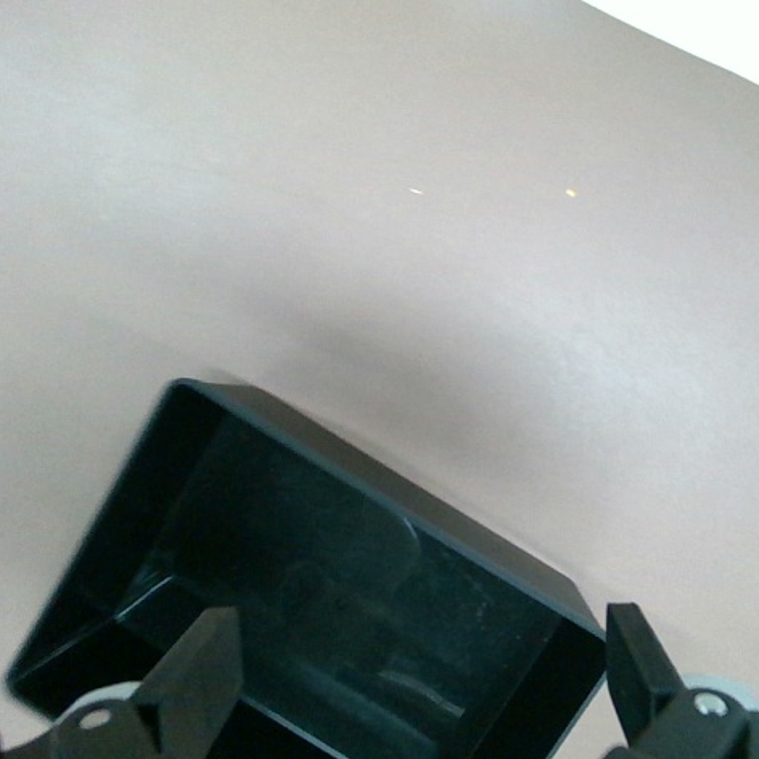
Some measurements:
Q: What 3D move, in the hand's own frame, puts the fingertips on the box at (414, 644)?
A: left 1.0 inches, down 6.8 inches, forward 11.7 inches
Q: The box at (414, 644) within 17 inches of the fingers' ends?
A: yes
